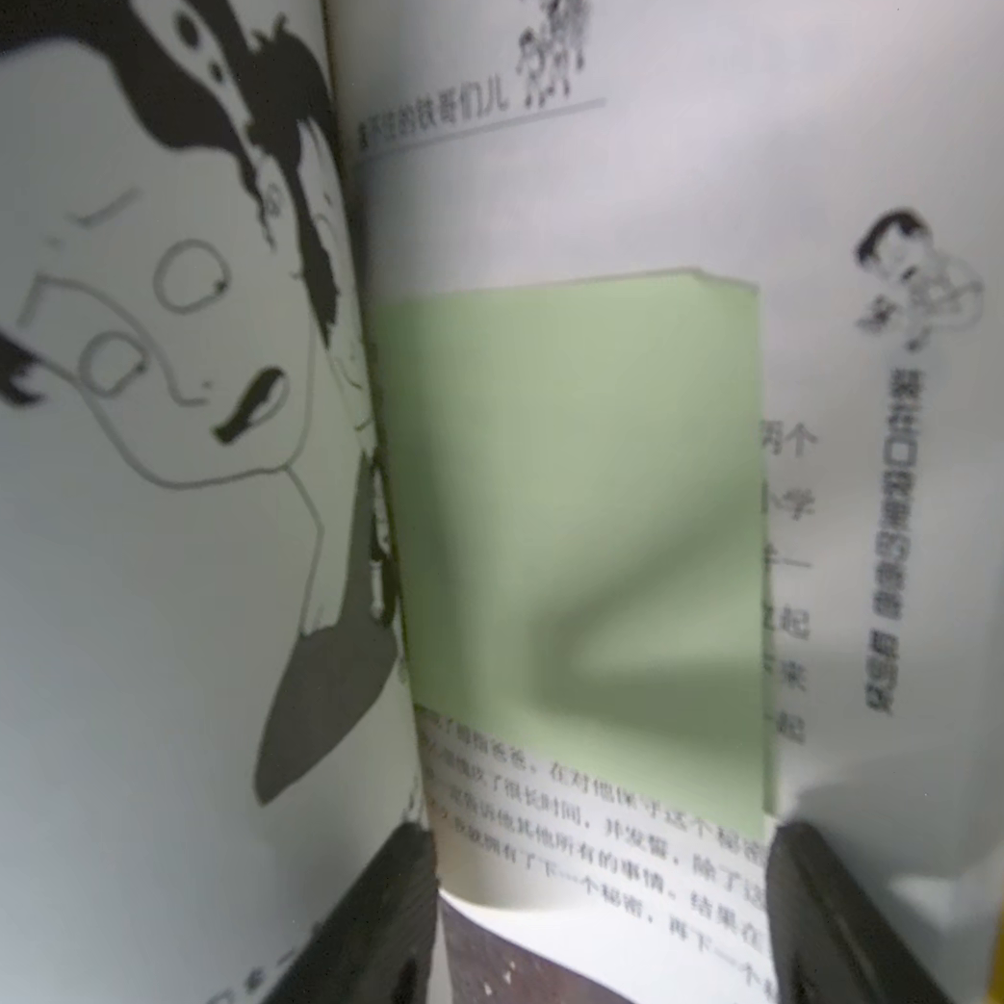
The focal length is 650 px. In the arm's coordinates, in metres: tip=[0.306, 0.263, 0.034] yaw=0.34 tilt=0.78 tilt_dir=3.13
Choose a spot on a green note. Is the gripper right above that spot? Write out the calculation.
Green note: pixel (573, 537)
Where the gripper would land: (651, 816)
Gap right in the picture ≈ -0.013 m
Gap up in the picture ≈ 0.041 m
Picture right, in the arm's axes = (cos(yaw), sin(yaw)) = (cos(0.34), sin(0.34)) = (0.943, 0.333)
Picture up, in the arm's axes = (-sin(yaw), cos(yaw)) = (-0.333, 0.943)
Move = gap right × picture right + gap up × picture up = -0.013 × (0.943, 0.333) + 0.041 × (-0.333, 0.943) = (-0.026, 0.034) m
Target = tip + move = (0.306, 0.263) + (-0.026, 0.034) = (0.280, 0.297) m
Distance to move = √((-0.026)² + 0.034²) = 0.043 m
Lined up (within 0.02 m)? 0.043 ≥ 0.02, so no
